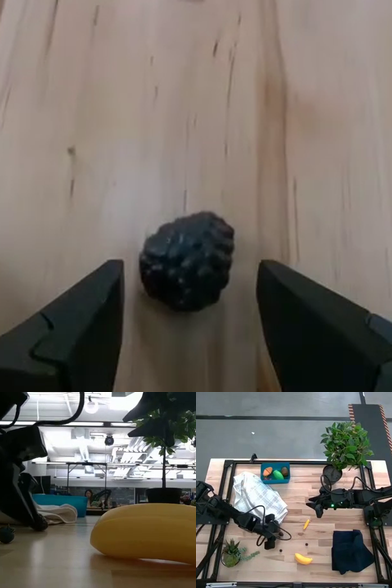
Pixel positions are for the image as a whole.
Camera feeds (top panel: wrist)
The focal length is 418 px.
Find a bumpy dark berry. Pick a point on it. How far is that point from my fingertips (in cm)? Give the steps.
Where the fingertips would meet: pixel (199, 282), depth ≈ 11.0 cm
Bumpy dark berry: pixel (188, 261), depth ≈ 10.4 cm
Ahead = object depth - fingertip depth = 10.4 - 11.0 = -0.6 cm
Right of the fingertips ≈ -0.3 cm
Down from the fingertips ≈ -0.6 cm
Straight-line distance = √(ahead² + right² + down²) = √((-0.6)² + (-0.3)² + (-0.6)²) = 0.9 cm
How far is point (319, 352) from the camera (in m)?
0.075
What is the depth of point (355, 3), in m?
0.161
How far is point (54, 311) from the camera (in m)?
0.074
